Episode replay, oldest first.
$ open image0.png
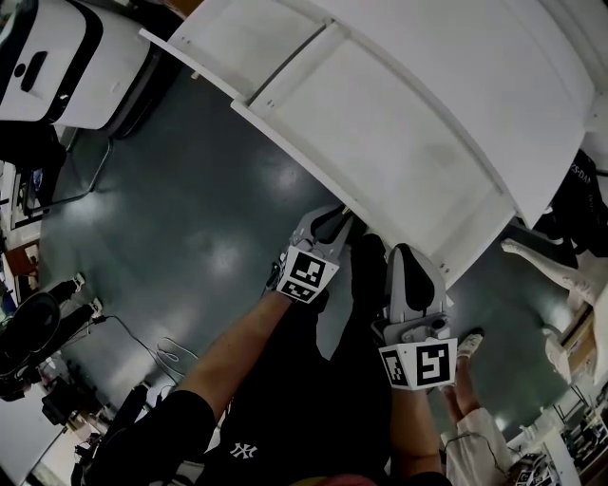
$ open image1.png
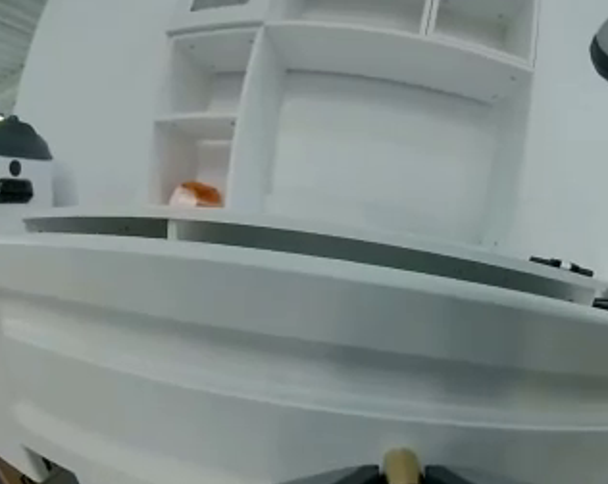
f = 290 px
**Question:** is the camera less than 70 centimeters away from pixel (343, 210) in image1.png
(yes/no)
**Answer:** no

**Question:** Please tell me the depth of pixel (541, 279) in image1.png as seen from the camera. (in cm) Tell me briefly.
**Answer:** 28.4 centimeters.

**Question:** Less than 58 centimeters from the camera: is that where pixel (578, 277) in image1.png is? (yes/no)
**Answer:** yes

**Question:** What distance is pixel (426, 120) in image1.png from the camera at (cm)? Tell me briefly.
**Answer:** Roughly 86.8 centimeters from the viewpoint.

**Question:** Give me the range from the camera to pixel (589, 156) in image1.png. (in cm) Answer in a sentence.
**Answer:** It's 72.8 centimeters away.

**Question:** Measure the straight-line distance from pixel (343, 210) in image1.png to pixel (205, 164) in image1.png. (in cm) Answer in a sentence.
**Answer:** I get 48.1 centimeters.

